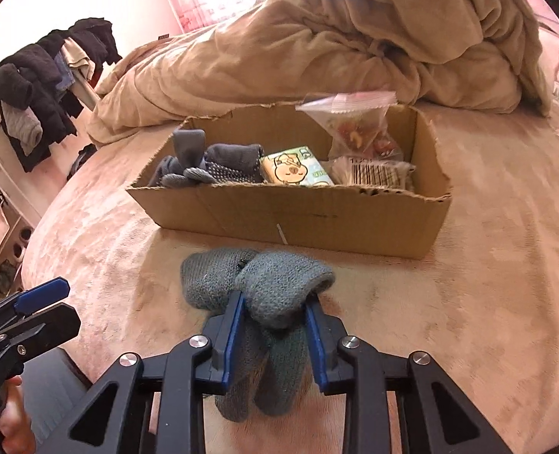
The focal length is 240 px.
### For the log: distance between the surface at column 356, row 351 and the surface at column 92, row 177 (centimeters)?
63.0 centimetres

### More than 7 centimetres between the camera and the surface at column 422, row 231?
yep

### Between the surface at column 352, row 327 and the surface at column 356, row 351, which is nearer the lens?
the surface at column 356, row 351

